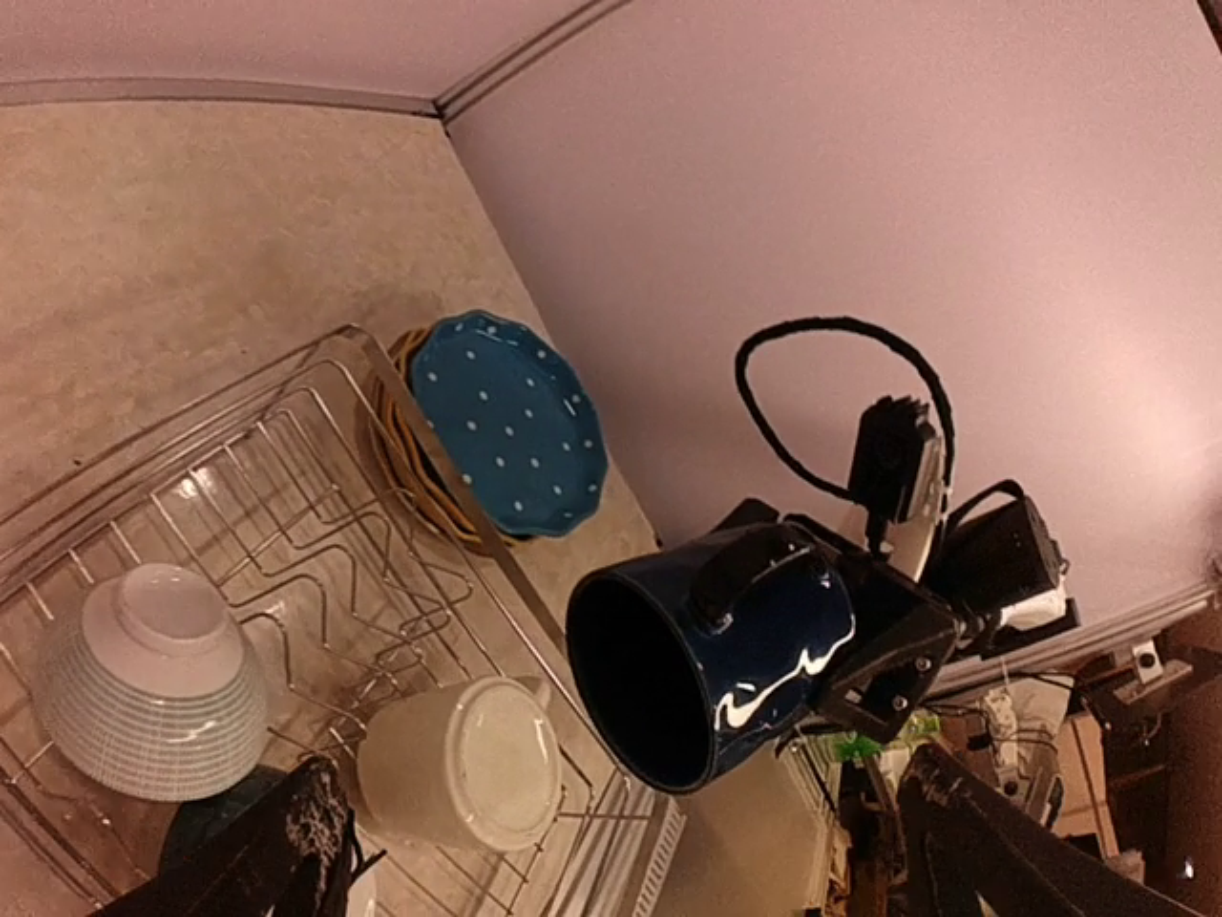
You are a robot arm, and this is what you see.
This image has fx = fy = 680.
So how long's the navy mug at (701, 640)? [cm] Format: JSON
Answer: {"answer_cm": 10.9}
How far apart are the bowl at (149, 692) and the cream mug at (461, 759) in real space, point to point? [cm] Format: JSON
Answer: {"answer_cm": 16.4}
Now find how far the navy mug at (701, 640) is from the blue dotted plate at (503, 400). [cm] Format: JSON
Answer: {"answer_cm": 37.6}
